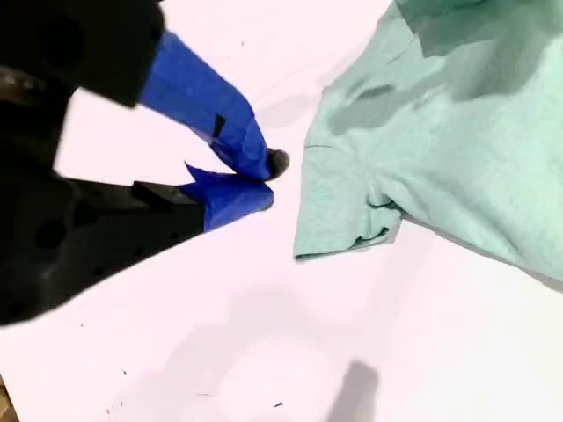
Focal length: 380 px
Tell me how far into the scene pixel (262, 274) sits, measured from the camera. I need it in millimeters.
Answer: 223 mm
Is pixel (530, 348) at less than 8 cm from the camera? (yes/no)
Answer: no
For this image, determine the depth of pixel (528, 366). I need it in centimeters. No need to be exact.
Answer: 13 cm
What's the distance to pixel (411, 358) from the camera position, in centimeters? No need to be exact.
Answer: 16 cm
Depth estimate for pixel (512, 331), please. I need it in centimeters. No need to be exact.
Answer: 14 cm
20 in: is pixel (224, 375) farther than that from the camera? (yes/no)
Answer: no
